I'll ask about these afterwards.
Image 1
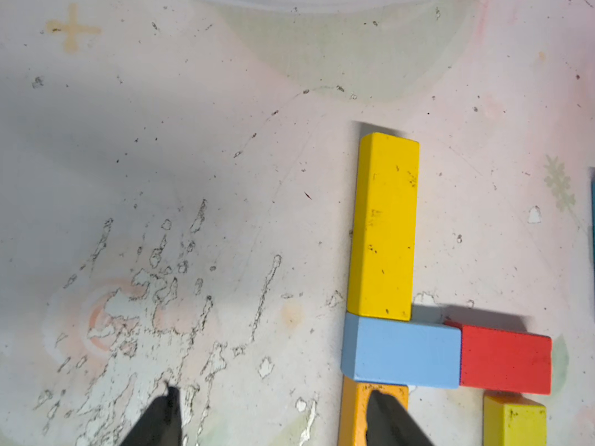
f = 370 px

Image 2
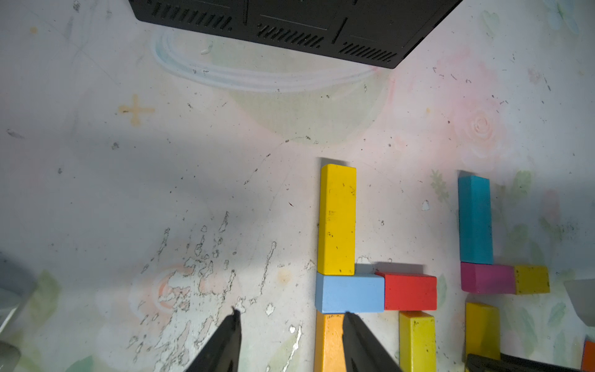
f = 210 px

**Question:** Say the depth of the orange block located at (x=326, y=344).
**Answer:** Roughly 16.8 cm from the viewpoint.

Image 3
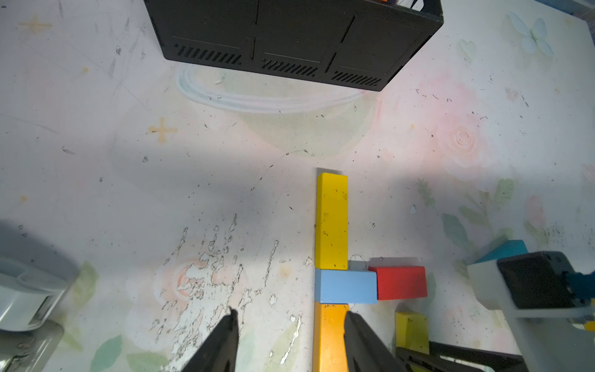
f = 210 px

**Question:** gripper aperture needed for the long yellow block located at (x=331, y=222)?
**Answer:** Just about 3.3 cm.

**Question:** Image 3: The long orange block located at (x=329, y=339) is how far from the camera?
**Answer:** Maybe 18.9 cm.

